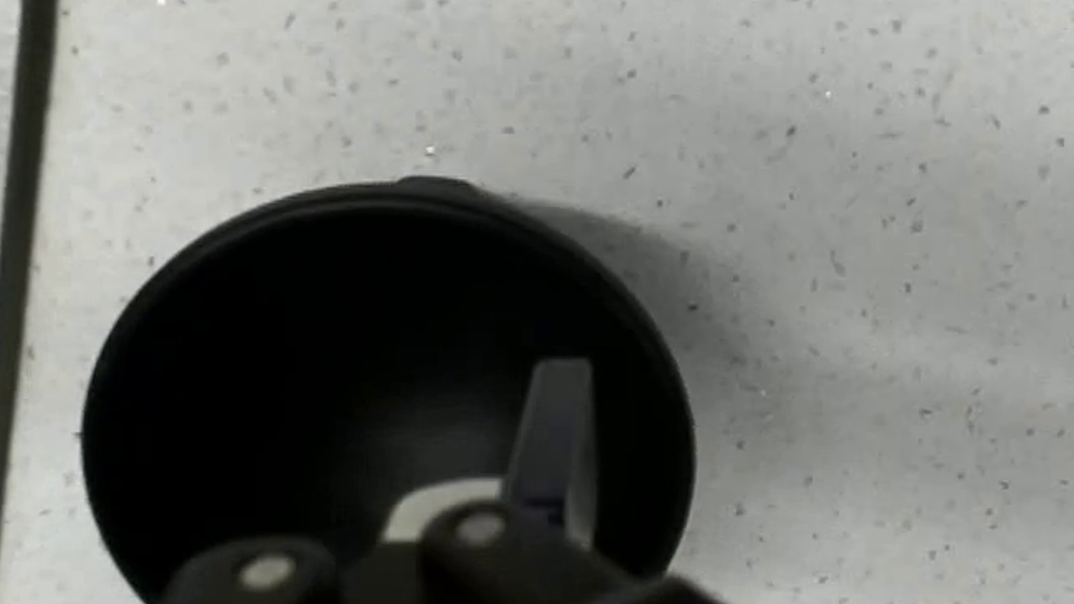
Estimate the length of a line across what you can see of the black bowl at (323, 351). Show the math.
Actual span ≈ 11.0 cm
Edge pixels: (87, 402), (675, 368)
Apparent span = √((675 − 87)² + (402 − 368)²) = 589 px
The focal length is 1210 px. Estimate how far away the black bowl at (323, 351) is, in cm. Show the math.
Distance from the camera = focal length × actual span / apparent span = 1210 × 11.0 / 589 = 22.6 cm
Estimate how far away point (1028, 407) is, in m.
0.324
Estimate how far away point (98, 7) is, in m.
0.272
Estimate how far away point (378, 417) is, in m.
0.246
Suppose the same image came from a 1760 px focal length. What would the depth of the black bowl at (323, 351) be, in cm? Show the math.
Distance from the camera = focal length × actual span / apparent span = 1760 × 11.0 / 589 = 32.9 cm
